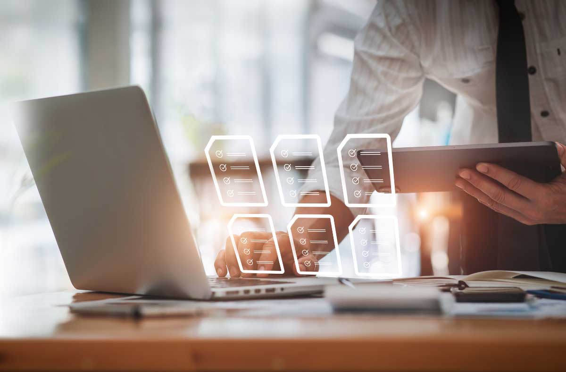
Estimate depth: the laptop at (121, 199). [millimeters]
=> 595 mm
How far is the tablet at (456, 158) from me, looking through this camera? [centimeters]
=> 73.2 cm
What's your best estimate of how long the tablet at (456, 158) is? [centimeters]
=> 24.1 cm
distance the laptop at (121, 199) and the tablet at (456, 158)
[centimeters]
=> 40.7 cm
